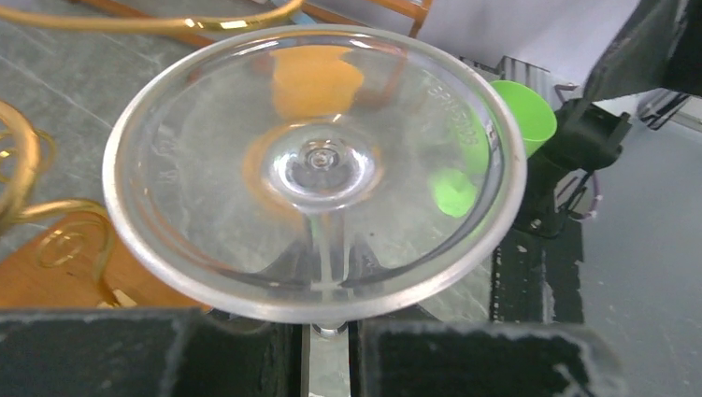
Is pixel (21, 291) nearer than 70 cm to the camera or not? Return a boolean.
True

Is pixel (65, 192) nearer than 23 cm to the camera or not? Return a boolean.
False

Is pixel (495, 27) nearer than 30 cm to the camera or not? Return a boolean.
False

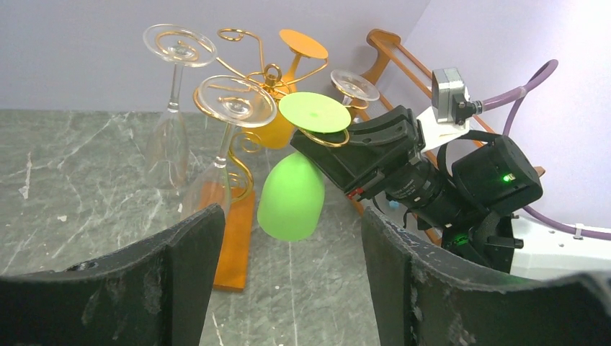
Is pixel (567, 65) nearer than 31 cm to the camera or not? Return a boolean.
False

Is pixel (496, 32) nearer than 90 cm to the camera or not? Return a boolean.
True

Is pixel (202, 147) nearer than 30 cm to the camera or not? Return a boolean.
False

